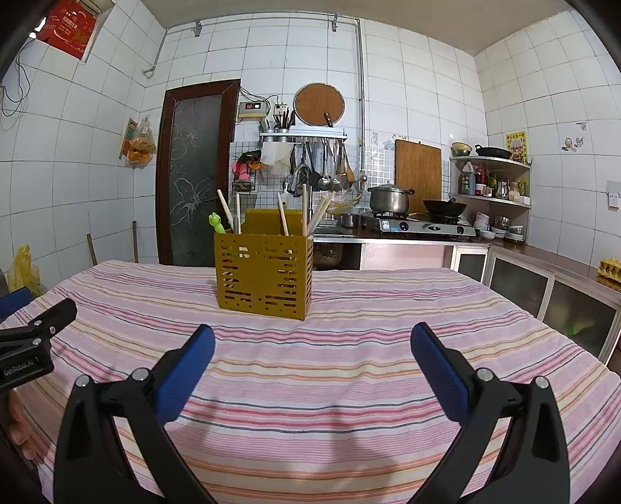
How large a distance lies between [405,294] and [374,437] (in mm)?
332

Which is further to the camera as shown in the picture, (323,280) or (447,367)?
(323,280)

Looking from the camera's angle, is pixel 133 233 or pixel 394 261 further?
pixel 133 233

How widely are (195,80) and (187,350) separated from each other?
84.08 inches

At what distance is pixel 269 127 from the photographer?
1483 millimetres

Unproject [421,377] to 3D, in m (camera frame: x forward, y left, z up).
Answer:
(0.219, -0.122, -0.136)

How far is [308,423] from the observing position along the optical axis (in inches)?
6.65

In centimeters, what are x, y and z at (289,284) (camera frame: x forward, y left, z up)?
(36.0, 3.4, -4.5)

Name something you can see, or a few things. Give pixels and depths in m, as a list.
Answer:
- green frog-topped utensil [215, 223]: 0.357 m
- pot [390, 200]: 1.316 m

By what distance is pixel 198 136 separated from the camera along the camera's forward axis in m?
1.512

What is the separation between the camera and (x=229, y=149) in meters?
1.545

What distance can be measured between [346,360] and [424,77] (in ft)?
7.607

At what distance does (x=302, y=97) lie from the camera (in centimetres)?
148.2

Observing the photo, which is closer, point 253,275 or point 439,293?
point 253,275

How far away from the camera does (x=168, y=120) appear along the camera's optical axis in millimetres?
1439

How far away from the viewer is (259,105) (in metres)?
1.456

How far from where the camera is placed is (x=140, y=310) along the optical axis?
0.329 m

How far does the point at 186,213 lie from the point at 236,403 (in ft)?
5.797
